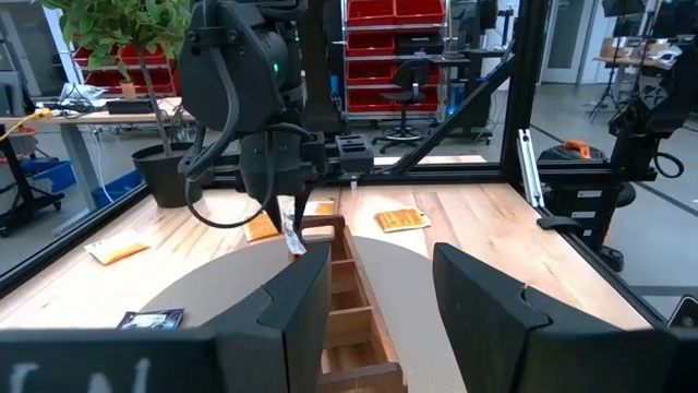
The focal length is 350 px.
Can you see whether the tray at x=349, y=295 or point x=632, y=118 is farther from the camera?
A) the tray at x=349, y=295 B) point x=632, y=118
B)
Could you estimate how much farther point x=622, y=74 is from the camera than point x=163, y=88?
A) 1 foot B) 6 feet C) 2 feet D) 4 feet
C)
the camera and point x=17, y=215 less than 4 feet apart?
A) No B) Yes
A)
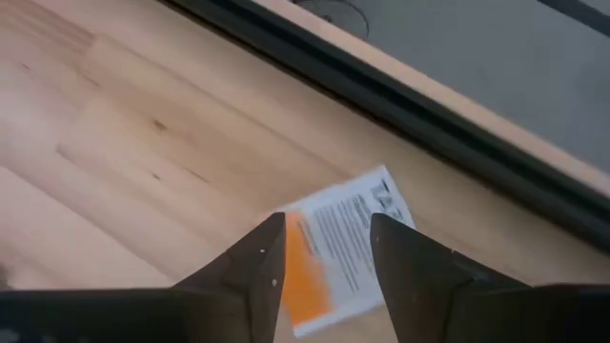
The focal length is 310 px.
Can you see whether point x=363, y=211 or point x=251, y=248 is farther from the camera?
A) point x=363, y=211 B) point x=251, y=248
A)
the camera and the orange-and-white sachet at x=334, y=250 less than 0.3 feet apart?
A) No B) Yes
A)
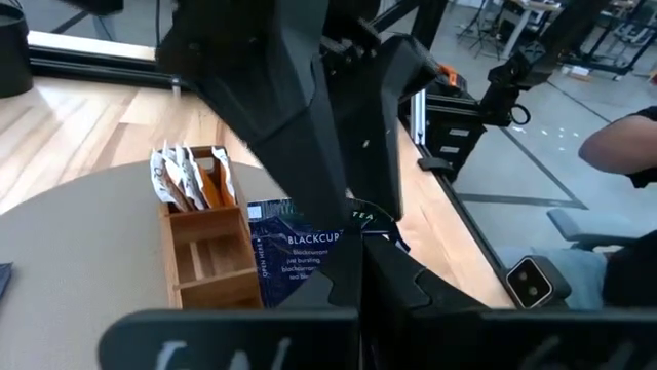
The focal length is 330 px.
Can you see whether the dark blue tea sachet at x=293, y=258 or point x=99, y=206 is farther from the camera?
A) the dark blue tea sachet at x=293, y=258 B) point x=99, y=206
B)
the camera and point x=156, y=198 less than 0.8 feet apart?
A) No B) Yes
A)
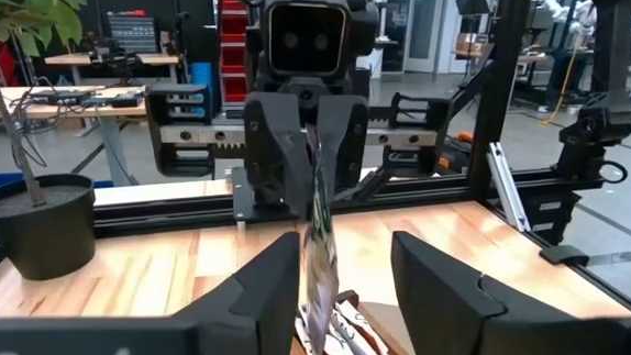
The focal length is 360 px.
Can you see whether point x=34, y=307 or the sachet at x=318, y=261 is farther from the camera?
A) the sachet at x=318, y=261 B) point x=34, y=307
B)
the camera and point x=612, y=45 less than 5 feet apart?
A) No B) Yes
B)
